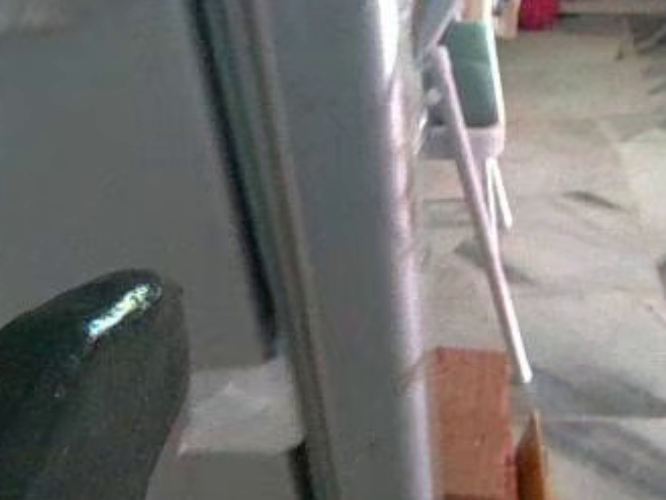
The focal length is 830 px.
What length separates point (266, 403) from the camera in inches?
9.19

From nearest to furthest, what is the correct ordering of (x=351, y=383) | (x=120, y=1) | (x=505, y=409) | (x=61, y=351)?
(x=61, y=351) < (x=120, y=1) < (x=351, y=383) < (x=505, y=409)

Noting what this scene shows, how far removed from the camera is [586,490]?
0.962 m

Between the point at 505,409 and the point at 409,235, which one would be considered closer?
the point at 409,235

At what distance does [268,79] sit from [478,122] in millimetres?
798

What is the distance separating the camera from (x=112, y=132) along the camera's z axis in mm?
181

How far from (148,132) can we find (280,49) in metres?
0.034

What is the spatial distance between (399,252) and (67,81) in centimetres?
8.5

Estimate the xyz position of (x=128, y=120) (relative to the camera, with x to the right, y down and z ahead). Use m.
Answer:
(-0.043, -0.027, 0.180)

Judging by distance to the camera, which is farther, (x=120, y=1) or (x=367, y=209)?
(x=367, y=209)

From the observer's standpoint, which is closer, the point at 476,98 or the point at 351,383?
the point at 351,383

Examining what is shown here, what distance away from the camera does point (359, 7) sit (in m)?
0.169

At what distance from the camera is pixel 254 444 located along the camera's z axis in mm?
243

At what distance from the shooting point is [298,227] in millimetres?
197

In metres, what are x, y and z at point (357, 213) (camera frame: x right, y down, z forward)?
(0.006, -0.008, 0.196)

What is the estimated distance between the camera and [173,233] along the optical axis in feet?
0.646

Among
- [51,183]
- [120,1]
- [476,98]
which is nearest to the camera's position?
[120,1]

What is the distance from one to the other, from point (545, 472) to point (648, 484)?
15.5 cm

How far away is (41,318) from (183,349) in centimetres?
2.9

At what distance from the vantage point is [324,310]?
211 millimetres

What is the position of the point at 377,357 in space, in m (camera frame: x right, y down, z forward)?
(0.012, 0.029, 0.223)

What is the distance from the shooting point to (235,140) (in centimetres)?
18.6
